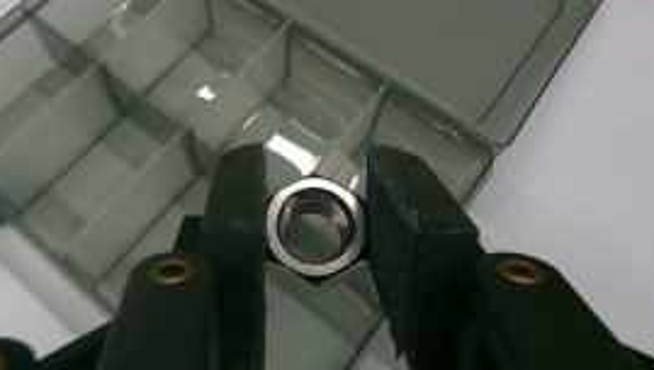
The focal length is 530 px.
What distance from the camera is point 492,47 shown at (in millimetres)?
265

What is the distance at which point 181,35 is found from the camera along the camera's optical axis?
0.241 meters

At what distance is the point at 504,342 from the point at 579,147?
215 mm

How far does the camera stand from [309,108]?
24.7 centimetres

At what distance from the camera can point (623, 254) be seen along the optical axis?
0.236m

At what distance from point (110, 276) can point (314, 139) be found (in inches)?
4.16

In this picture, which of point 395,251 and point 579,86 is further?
point 579,86

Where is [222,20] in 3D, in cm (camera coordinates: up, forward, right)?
(8.3, 25.8, -5.3)

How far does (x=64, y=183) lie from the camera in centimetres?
22.3

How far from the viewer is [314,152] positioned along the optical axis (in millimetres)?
239

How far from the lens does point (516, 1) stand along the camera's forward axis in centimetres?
27.8

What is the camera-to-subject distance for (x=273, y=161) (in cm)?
23.6

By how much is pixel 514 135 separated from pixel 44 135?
200mm

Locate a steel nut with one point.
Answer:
(314, 225)

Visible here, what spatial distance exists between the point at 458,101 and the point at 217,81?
0.114 meters

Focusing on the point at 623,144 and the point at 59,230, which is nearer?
the point at 59,230

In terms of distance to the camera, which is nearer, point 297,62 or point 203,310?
point 203,310

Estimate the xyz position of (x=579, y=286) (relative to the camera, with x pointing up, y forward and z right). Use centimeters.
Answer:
(-4.1, 23.0, 10.2)
